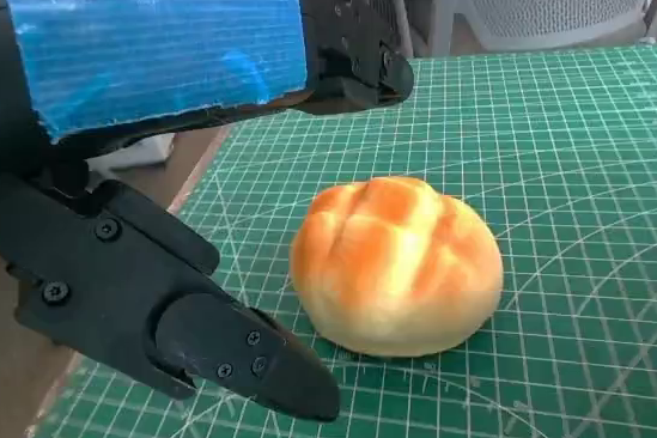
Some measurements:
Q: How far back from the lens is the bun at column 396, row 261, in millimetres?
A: The bun at column 396, row 261 sits about 154 millimetres away.
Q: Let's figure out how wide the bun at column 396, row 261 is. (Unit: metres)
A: Best guess: 0.076 metres.
